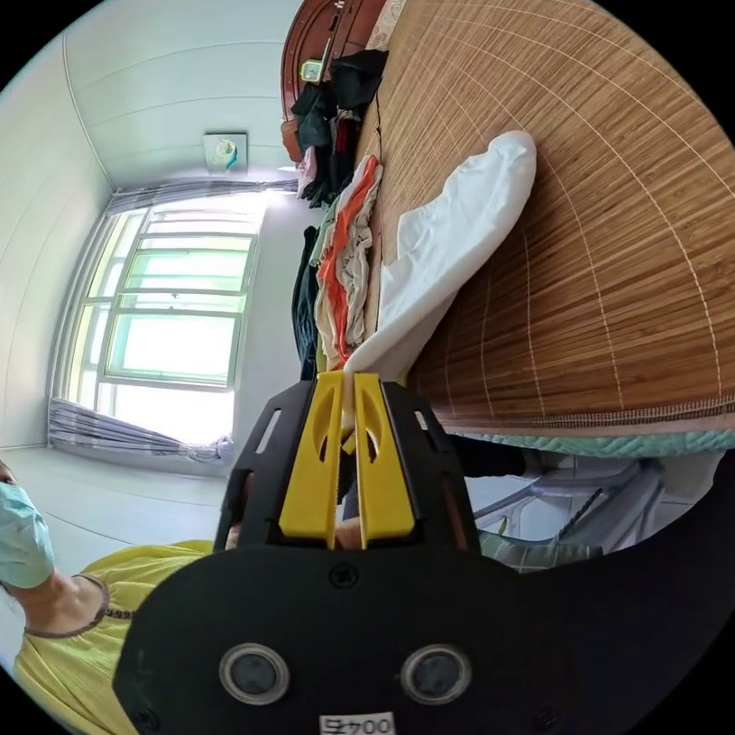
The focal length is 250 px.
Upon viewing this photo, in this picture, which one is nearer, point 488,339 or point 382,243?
point 488,339

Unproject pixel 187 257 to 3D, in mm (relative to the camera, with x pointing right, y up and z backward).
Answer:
(-2023, 1297, -2261)

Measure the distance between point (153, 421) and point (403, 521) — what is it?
2751 mm

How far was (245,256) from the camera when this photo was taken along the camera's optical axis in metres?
2.464

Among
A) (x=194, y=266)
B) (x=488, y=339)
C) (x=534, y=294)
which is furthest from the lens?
(x=194, y=266)

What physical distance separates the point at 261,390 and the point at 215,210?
233.2cm

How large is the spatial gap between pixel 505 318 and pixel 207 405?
8.308ft

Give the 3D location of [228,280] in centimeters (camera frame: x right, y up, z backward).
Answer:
(-147.8, 96.8, -237.1)

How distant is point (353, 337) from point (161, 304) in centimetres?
256.7

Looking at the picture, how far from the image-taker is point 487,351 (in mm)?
249

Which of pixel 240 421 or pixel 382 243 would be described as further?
pixel 240 421

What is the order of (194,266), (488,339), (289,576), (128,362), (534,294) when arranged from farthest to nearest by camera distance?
(194,266) → (128,362) → (488,339) → (534,294) → (289,576)

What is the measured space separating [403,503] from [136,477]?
8.407ft

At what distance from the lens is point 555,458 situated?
69.3 centimetres

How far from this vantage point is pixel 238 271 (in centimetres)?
241.6

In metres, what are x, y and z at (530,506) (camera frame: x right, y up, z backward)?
(0.618, -0.499, -0.732)

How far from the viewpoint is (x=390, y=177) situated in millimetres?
698

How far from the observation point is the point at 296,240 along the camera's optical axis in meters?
2.492

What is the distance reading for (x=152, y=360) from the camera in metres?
1.982

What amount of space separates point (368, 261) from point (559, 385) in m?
0.809

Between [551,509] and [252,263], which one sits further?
[252,263]

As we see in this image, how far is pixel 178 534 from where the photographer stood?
0.936m

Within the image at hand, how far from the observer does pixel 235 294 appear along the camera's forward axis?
2353 mm
